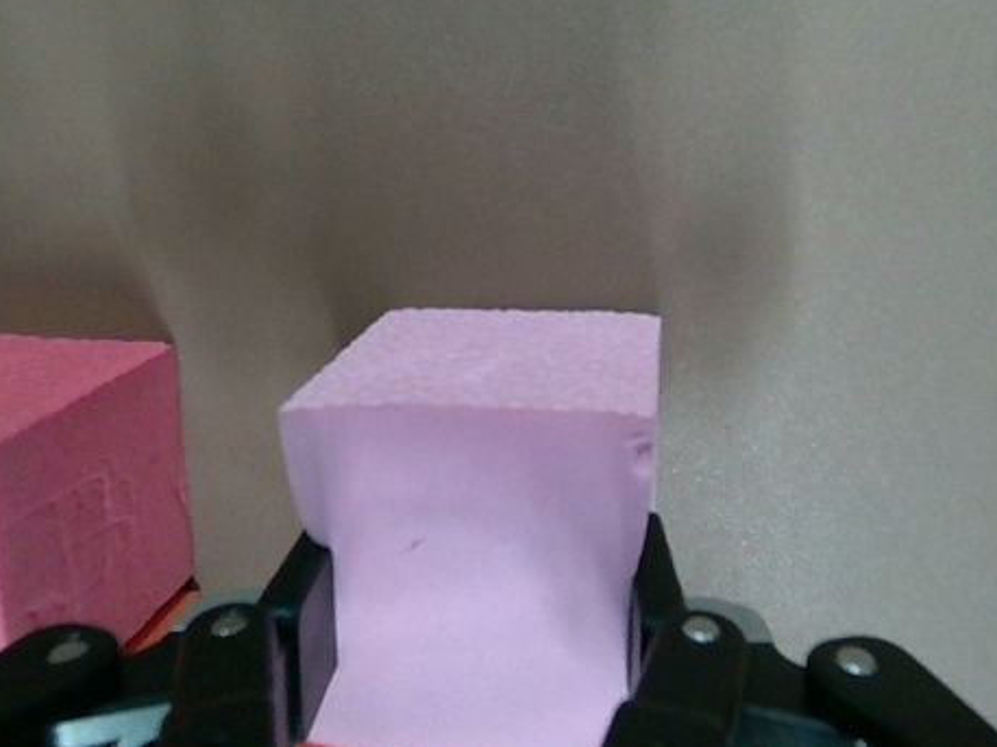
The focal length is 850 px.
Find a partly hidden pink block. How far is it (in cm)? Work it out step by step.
Location: (469, 449)
Endpoints: (309, 530), (640, 545)
Size in pixels = sqrt((640 - 309)^2 + (545 - 530)^2) = 331 px
Physical size: about 5.2 cm
Depth = focal length * physical size / size in pixels = 850 * 5.2 / 331 = 13.4 cm
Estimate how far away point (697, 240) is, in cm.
18.1
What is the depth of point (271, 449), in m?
0.199
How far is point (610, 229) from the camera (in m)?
0.183
